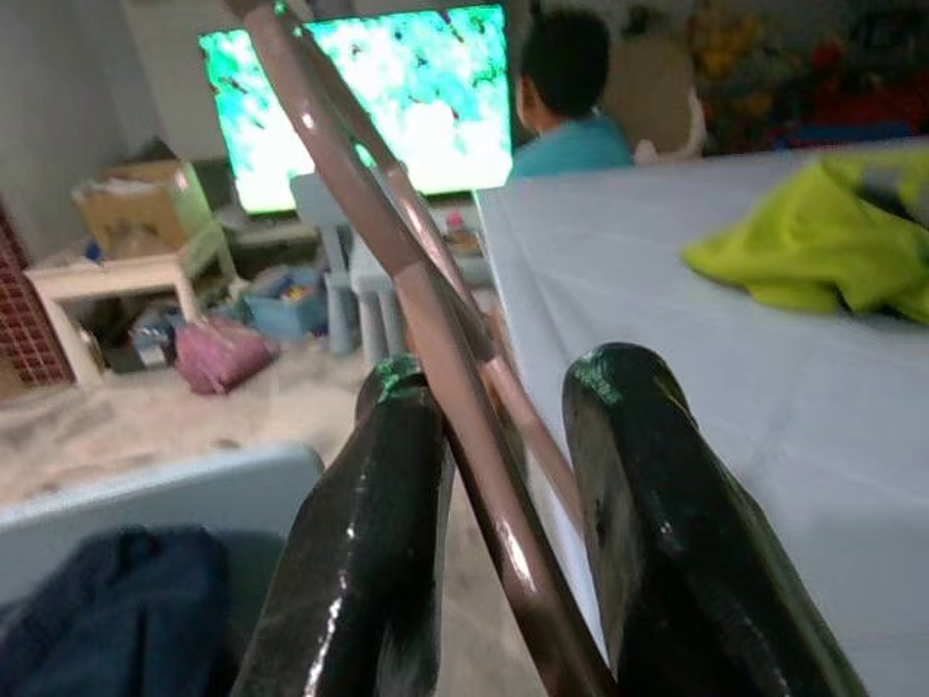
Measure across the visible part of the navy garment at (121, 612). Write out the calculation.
Real size ≈ 13.0 cm
Edge pixels: (16, 612), (227, 612)
Size in the image = 227 − 16 = 211 px
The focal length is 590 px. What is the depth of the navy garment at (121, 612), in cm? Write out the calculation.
Distance from the camera = focal length × real size / size in the image = 590 × 13.0 / 211 = 36.4 cm
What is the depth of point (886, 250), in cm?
35.0
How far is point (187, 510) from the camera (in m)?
0.44
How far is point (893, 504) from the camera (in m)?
0.22
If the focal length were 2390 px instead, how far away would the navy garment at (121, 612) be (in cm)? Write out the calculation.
Distance from the camera = focal length × real size / size in the image = 2390 × 13.0 / 211 = 147.3 cm
